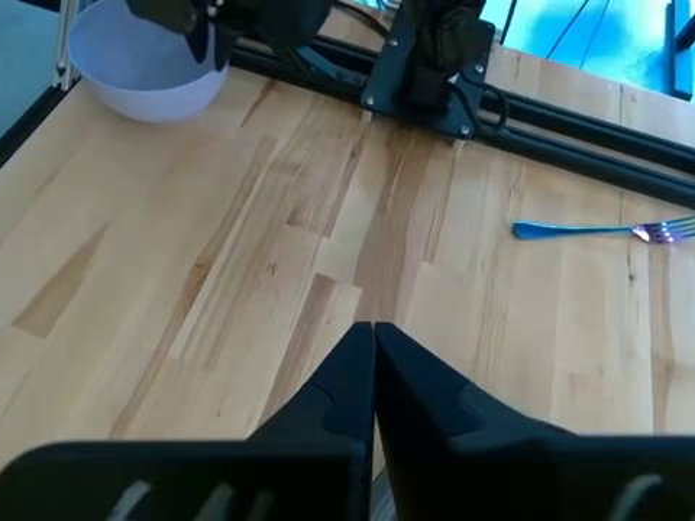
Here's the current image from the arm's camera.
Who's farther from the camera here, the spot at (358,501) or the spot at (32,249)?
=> The spot at (32,249), I'd say.
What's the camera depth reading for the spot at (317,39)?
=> That's 56.3 cm.
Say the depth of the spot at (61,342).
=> It's about 36.4 cm away.
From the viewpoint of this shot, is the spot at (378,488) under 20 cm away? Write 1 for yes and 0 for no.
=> 0
